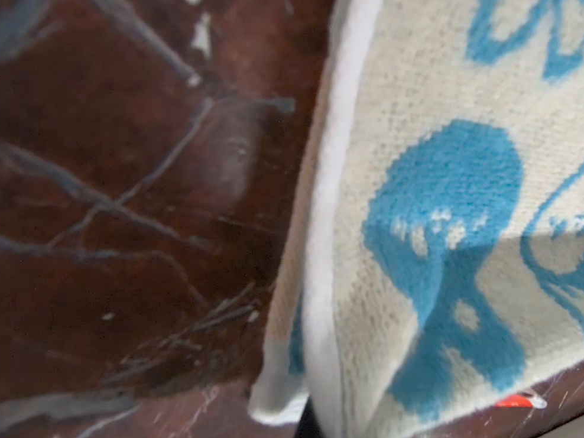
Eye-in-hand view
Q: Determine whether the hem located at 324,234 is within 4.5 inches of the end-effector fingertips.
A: Yes
